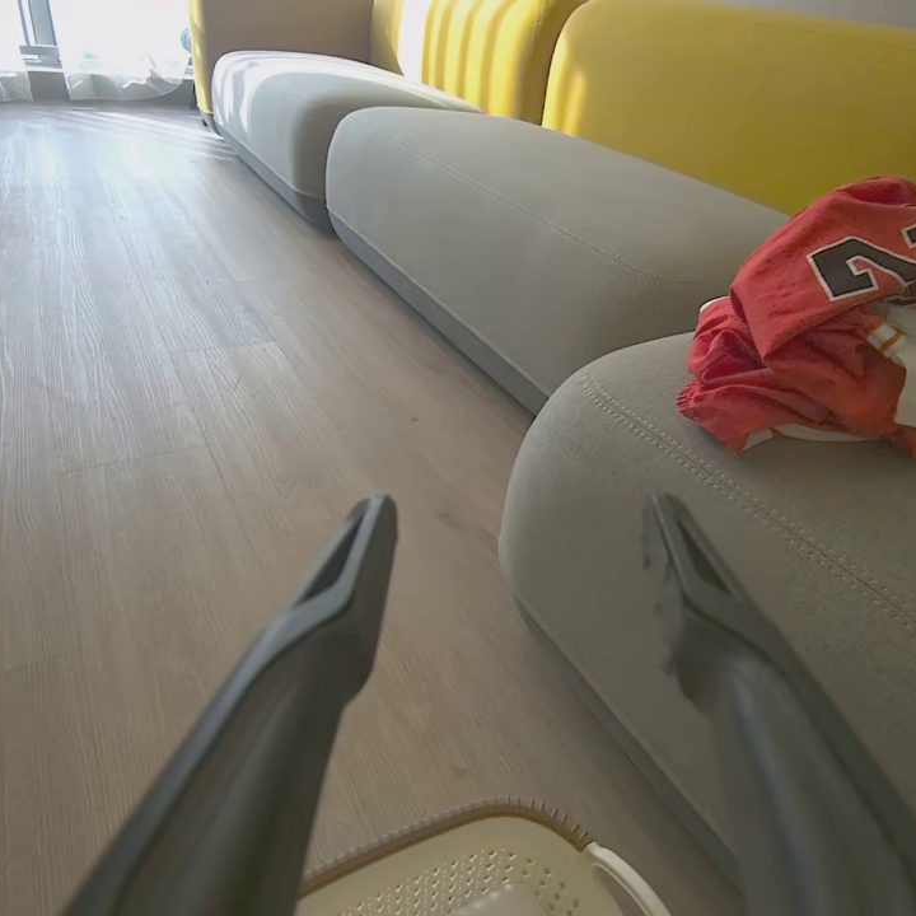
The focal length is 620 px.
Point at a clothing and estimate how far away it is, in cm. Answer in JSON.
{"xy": [814, 367], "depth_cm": 38.8}
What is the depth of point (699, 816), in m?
0.460
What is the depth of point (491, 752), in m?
0.587
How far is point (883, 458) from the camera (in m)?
0.414
